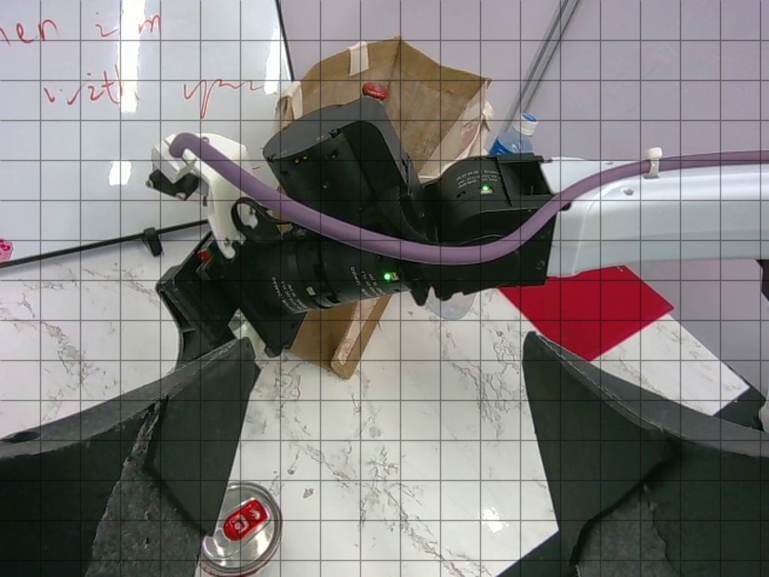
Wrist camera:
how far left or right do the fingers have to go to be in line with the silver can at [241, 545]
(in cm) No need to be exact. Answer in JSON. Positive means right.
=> {"right_cm": -8}
